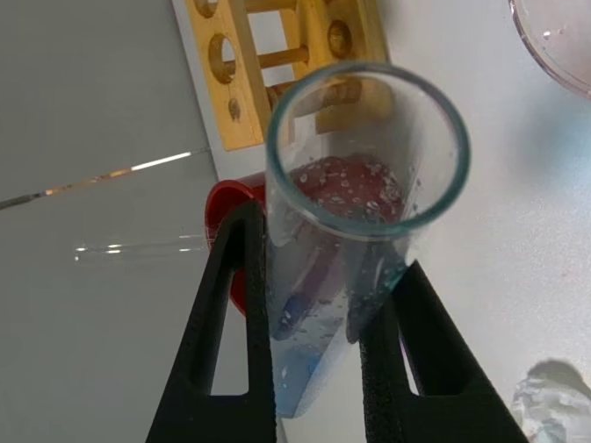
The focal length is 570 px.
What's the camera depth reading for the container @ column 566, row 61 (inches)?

9.1 inches

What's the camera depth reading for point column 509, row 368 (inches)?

11.9 inches

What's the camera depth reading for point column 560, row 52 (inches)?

9.1 inches

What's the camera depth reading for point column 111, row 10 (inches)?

17.2 inches

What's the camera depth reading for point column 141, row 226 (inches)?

18.0 inches

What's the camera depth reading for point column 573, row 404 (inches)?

10.6 inches

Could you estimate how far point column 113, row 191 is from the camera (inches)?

17.4 inches

